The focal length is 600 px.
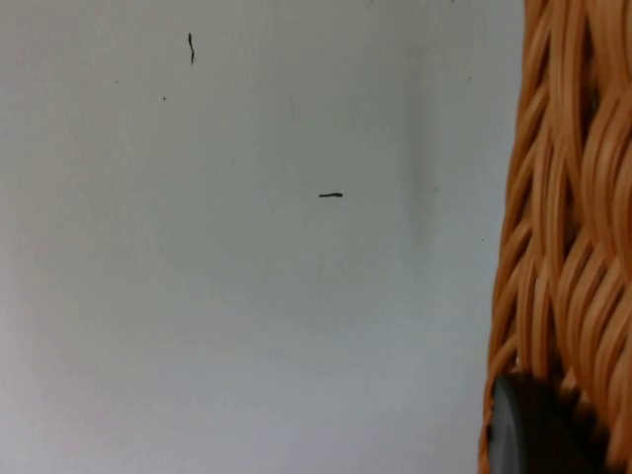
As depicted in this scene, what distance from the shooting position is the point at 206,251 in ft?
1.021

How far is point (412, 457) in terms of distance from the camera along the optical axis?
1.255 ft

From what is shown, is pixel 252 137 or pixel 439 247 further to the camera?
pixel 439 247

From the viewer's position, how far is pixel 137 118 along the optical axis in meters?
0.289

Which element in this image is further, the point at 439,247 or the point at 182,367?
the point at 439,247

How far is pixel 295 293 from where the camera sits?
1.097ft

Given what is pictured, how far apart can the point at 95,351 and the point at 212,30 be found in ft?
0.545

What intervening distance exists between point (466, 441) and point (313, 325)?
0.141m

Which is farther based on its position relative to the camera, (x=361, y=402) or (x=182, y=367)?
(x=361, y=402)

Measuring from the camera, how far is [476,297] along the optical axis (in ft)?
1.255

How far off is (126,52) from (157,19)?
0.021 meters

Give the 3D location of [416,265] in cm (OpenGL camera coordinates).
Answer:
(5.8, -1.0, -36.2)

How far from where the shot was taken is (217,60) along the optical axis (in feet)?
0.979

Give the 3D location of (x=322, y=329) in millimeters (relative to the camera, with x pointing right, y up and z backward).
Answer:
(1, -46, -344)

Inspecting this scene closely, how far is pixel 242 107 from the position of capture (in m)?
0.307

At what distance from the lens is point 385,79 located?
1.099ft

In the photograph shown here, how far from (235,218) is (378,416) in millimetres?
151
